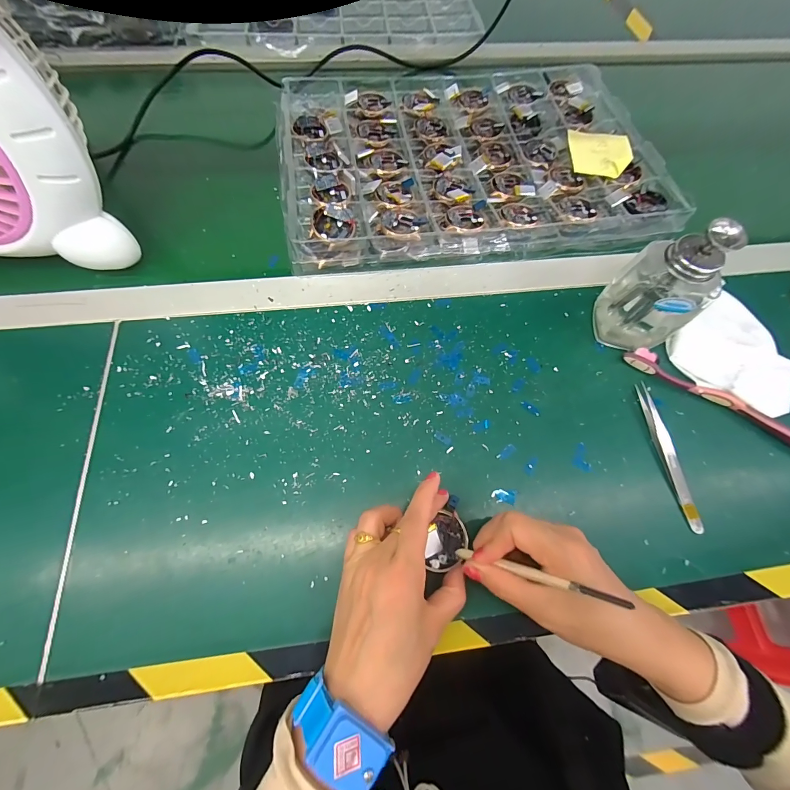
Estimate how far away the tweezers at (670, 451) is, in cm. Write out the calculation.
Opposite edges: (639, 383), (701, 534)
Real size across the view ≈ 14.1 cm
Size in pixels = sqrt((701 - 639)^2 + (534 - 383)^2) = 163 px
Focal length ≈ 350 px
Distance = focal length * real size / size in pixels = 350 * 14.1 / 163 = 30.3 cm
